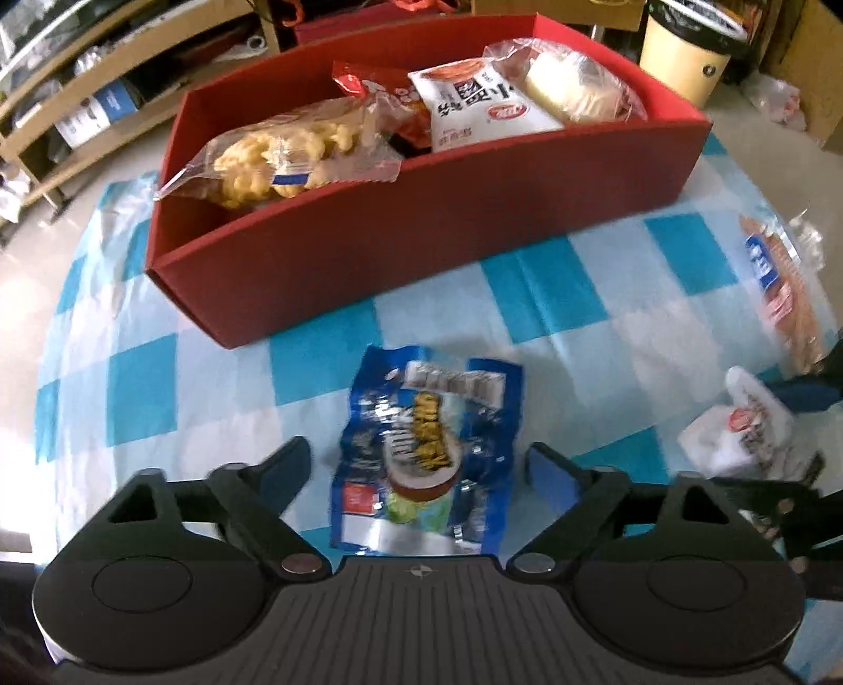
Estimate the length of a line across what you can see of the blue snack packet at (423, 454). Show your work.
Physical size ≈ 6.5 cm
Edges: (340, 442), (512, 467)
Size in the image = √((512 − 340)² + (467 − 442)²) = 174 px
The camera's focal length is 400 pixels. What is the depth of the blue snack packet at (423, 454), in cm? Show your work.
Depth = focal length × physical size / size in the image = 400 × 6.5 / 174 = 14.9 cm
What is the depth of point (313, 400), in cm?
16.8
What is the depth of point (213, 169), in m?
0.135
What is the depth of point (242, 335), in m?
0.171
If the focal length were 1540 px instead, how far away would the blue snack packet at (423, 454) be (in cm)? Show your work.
Depth = focal length × physical size / size in the image = 1540 × 6.5 / 174 = 57.5 cm
